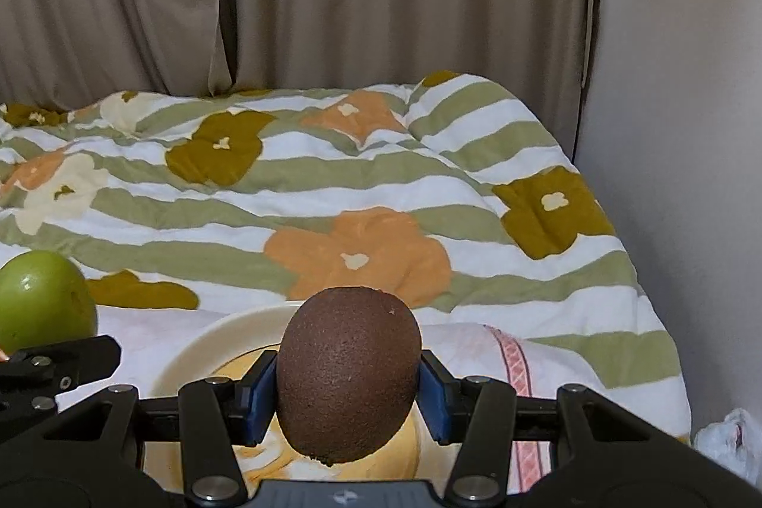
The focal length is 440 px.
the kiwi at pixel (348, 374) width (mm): 41
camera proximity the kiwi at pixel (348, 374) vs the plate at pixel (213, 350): kiwi
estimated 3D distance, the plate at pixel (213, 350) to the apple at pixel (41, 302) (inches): 6.9
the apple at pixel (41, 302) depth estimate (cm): 14.2
